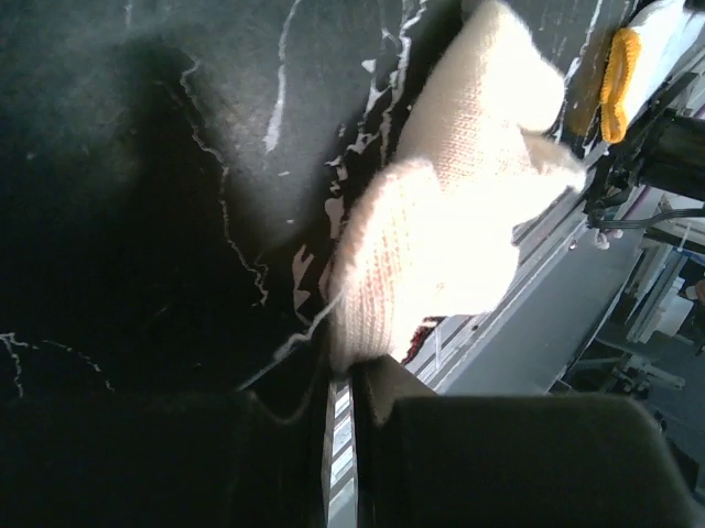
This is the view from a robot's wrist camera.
The distance from the camera to point <351, 174> is 0.128 metres.
From point <252, 57> to point <351, 174> it is 0.047 metres.
Point <603, 226> and point <69, 359> are 0.399 metres apart.
In this image, the depth of point <69, 359> is roughly 0.090 metres.
Point <603, 226> appears at a camera distance of 0.368 metres.
